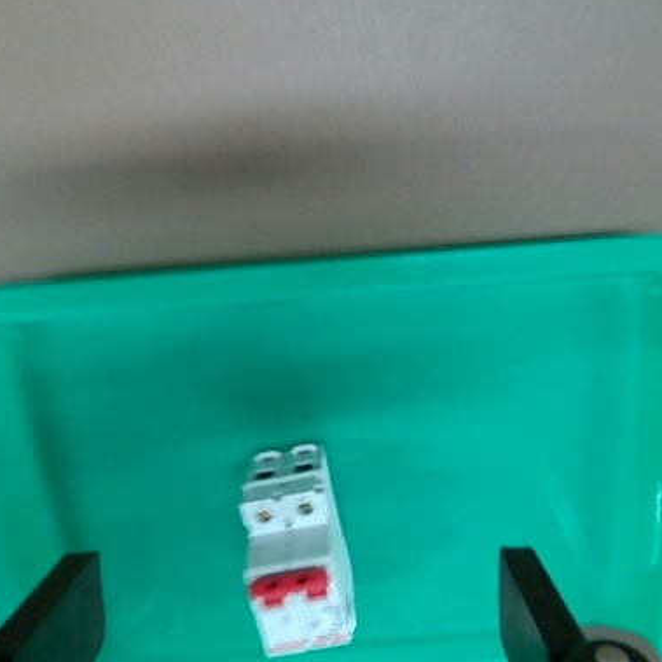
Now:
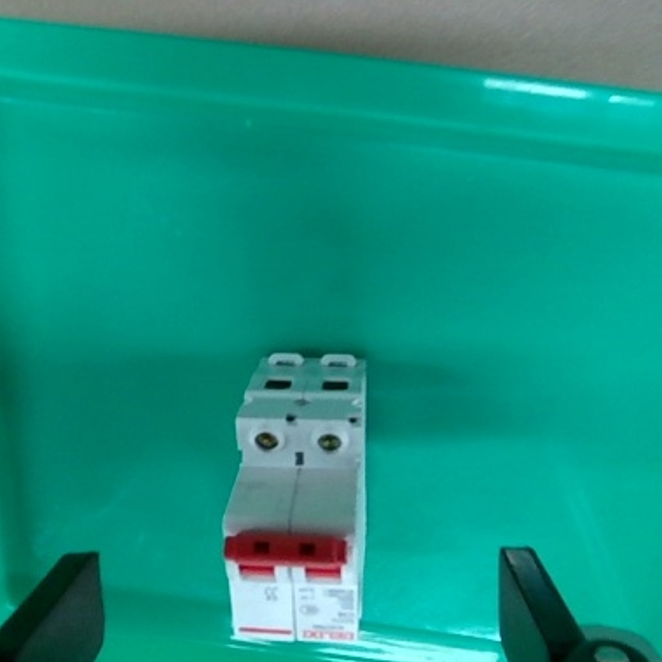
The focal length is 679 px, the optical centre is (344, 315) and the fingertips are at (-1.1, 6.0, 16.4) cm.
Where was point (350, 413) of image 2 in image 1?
[315, 485]
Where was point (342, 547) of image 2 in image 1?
[324, 573]
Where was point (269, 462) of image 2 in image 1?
[267, 530]
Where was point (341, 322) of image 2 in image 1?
[303, 422]
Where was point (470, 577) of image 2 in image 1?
[438, 586]
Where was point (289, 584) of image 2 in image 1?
[294, 609]
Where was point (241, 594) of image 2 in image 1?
[264, 624]
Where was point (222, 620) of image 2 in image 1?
[259, 661]
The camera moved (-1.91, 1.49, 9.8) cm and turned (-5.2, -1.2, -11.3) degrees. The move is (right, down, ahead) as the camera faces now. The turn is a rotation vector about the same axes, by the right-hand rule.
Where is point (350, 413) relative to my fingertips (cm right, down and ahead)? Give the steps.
Match in image 1: (315, 485)
Lens distortion: small
With the camera's turn undone = (315, 485) rotated by (5.2, 1.2, 11.3) degrees = (303, 414)
Disparity in x = 303 - 350 = -47 px
Pixels from centre = 303 - 344 = -41 px
Depth = (focal length × move right - pixels from centre × move ahead) / disparity = (679 × (-1.91) - (-41) × 9.8) / (-47) = (-1296.89 - (-401.8)) / (-47) = -895.09 / (-47) = 19.0 cm
Right of the camera = (x - centre x) × depth / focal length = (350 - 344) × 19.0 / 679 = 0.2 cm
Down from the camera = (y - centre y) × depth / focal length = (413 - 315) × 19.0 / 679 = 2.7 cm
Offset = (right, down, depth) - fingertips = (0.2, 2.7, 19.0) - (-1.1, 6.0, 16.4) = (1.3, -3.3, 2.6) cm
Is that point where the fingertips would close? no
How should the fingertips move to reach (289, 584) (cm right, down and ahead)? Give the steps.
Match in image 1: (294, 609)
Lens distortion: small
With the camera's turn undone = (294, 609) rotated by (5.2, 1.2, 11.3) degrees = (261, 525)
Disparity in y = 525 - 584 = -59 px
Pixels from centre = 525 - 315 = 210 px
Depth = (focal length × move down - pixels from centre × move ahead) / disparity = (679 × 1.49 - 210 × 9.8) / (-59) = (1011.71 - 2058) / (-59) = -1046.29 / (-59) = 17.7 cm
Right of the camera = (x - centre x) × depth / focal length = (289 - 344) × 17.7 / 679 = -1.4 cm
Down from the camera = (y - centre y) × depth / focal length = (584 - 315) × 17.7 / 679 = 7.0 cm
Offset = (right, down, depth) - fingertips = (-1.4, 7.0, 17.7) - (-1.1, 6.0, 16.4) = (-0.3, 1.0, 1.3) cm
Is that point where the fingertips would close? maybe
